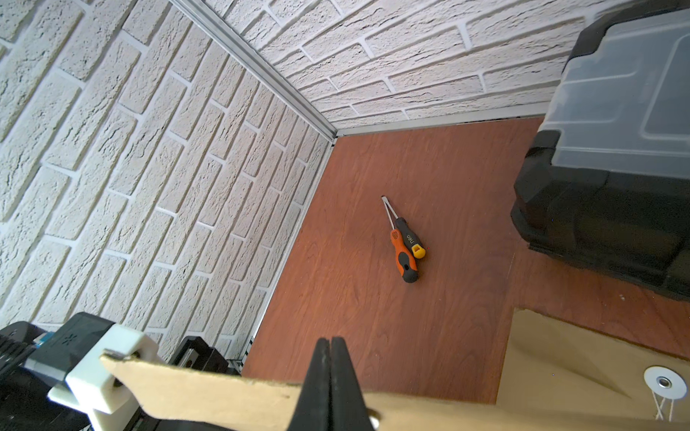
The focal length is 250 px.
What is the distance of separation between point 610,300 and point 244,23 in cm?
75.0

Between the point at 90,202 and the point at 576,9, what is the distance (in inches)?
31.33

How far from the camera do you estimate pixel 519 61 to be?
0.378 m

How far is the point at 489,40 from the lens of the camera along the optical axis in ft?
1.212

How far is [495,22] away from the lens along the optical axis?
34.1cm

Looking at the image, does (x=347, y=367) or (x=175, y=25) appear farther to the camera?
(x=175, y=25)

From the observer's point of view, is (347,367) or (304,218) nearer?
(347,367)

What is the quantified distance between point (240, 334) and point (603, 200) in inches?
30.77

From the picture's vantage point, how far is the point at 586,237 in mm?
216

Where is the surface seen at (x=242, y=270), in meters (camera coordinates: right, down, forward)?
(-0.288, 0.143, 0.685)

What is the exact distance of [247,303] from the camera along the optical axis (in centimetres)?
70.7

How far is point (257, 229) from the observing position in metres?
0.699

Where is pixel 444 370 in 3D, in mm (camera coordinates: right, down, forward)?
(140, 205, 365)

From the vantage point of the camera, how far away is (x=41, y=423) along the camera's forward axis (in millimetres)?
135

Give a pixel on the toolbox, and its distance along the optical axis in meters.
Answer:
(626, 109), 0.194 meters

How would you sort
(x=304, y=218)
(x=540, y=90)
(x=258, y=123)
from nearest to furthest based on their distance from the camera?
(x=540, y=90) → (x=258, y=123) → (x=304, y=218)

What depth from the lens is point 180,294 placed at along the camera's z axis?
58.9 centimetres

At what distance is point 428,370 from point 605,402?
18.3cm
